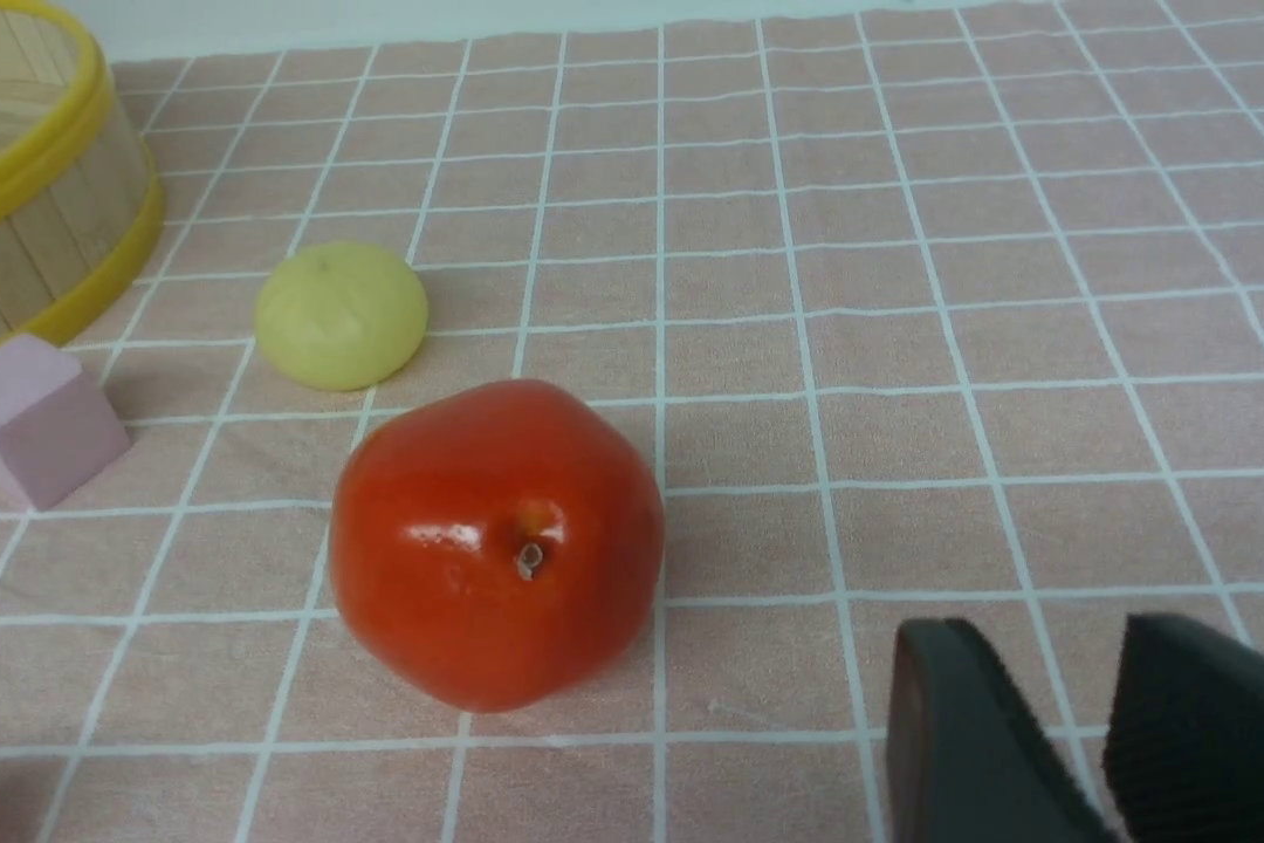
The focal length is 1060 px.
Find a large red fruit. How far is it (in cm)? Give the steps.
Pixel: (495, 546)
Edges: (342, 612), (650, 481)
Span in the image = √((650 − 342)² + (612 − 481)²) = 335 px
True span ≈ 7.5 cm
Depth = focal length × true span / span in the image = 1060 × 7.5 / 335 = 23.7 cm
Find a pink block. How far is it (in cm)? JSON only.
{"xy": [28, 422], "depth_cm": 31.0}
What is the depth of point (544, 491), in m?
0.222
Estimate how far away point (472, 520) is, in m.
0.218
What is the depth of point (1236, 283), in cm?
36.3
